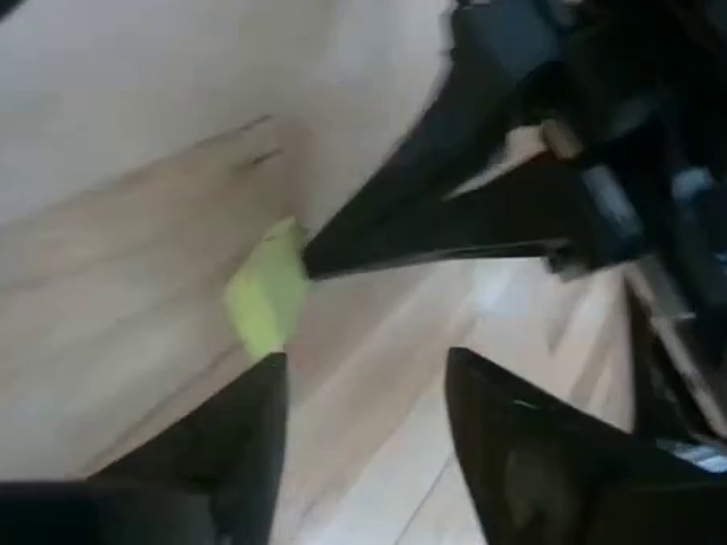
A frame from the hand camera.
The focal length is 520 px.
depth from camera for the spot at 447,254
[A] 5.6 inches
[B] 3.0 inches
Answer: A
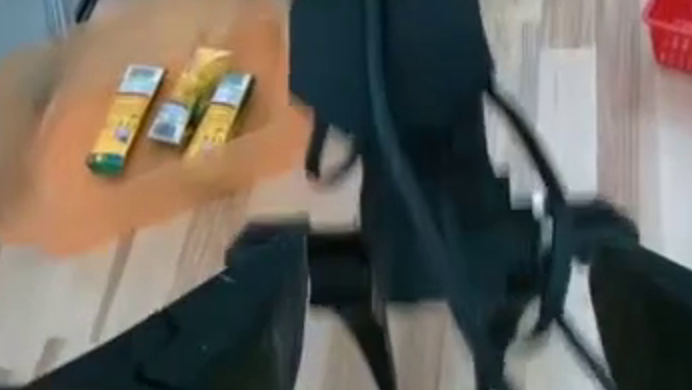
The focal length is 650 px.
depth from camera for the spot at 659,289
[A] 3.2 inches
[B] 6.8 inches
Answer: A
